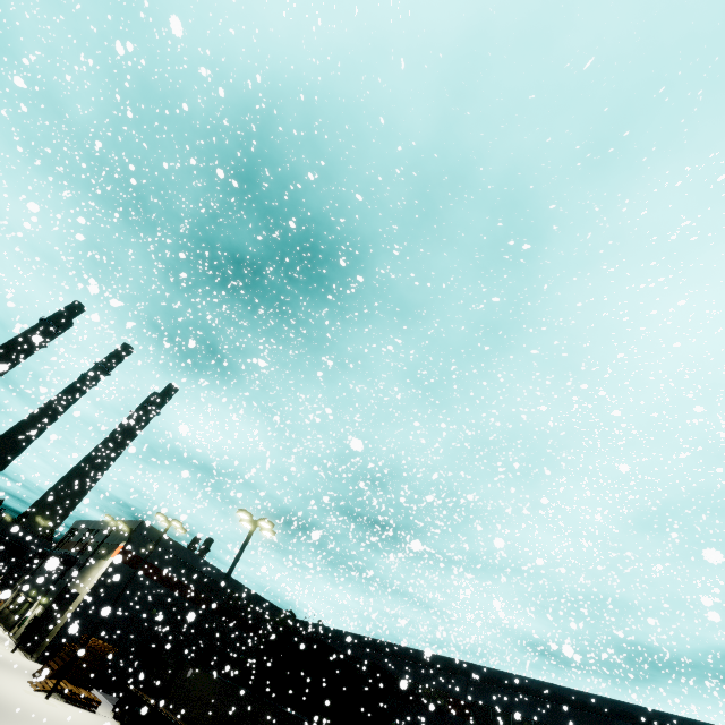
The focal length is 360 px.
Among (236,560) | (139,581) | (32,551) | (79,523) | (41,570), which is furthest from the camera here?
(32,551)

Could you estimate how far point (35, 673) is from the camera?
22719 mm

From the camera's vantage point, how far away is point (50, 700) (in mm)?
19375

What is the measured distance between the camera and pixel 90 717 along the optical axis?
19859mm

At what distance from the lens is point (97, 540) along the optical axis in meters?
37.9

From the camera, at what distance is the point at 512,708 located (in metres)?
26.2

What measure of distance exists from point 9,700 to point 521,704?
100 feet

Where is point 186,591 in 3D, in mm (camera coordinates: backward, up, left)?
(-35344, -22366, 17175)

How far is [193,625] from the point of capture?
35000mm

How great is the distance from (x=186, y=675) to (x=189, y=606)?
33.2ft

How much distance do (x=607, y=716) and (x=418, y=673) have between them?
1428cm

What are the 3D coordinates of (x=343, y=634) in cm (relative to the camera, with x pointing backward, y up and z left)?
(-3788, -2847, 195)

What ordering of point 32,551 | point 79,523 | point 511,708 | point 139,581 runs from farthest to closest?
point 32,551, point 79,523, point 139,581, point 511,708

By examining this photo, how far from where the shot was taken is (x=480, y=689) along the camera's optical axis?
28.0 meters

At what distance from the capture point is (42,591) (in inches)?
1422

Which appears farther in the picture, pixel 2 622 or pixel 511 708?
pixel 2 622

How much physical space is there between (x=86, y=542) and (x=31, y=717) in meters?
28.4

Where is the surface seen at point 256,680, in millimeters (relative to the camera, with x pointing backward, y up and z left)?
(-27844, -24407, 8136)

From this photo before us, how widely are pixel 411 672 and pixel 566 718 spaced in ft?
40.9

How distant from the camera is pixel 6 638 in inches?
1195

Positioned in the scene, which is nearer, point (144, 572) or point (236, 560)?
point (236, 560)

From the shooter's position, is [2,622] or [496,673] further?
[2,622]

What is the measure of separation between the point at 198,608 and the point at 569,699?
3221cm
